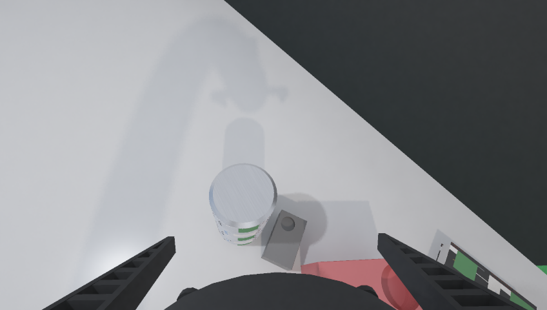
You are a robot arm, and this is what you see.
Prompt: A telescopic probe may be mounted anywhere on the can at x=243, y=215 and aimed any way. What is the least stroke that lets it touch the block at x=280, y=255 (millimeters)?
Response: ~13 mm

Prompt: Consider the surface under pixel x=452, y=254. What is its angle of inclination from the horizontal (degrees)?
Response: ~0°

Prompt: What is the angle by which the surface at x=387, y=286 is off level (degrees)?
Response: ~0°

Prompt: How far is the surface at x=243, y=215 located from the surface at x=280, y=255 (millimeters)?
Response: ~111 mm

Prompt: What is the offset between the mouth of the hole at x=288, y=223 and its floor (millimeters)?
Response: ~6 mm

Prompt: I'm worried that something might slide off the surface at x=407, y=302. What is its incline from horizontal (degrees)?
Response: ~90°

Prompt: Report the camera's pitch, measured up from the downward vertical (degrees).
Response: ~31°

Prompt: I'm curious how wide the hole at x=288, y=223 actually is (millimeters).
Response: ~19 mm

